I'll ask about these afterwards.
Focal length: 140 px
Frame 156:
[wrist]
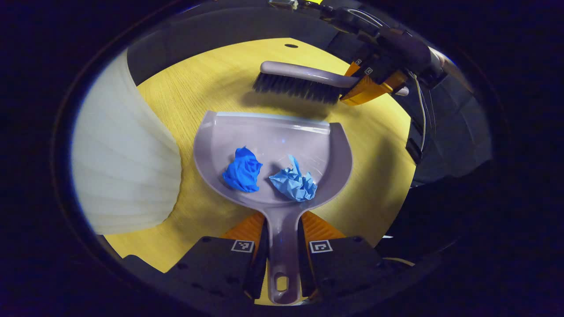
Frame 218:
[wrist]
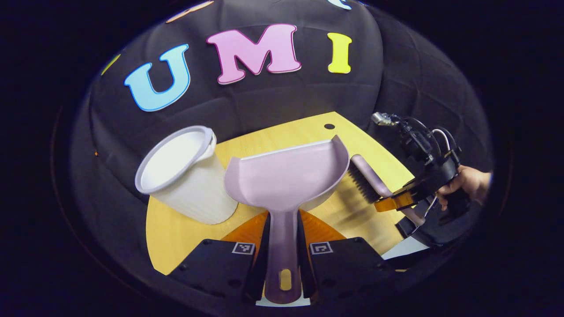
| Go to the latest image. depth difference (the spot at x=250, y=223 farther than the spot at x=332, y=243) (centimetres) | 4.3 |
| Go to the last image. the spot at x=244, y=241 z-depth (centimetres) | 8.5 |
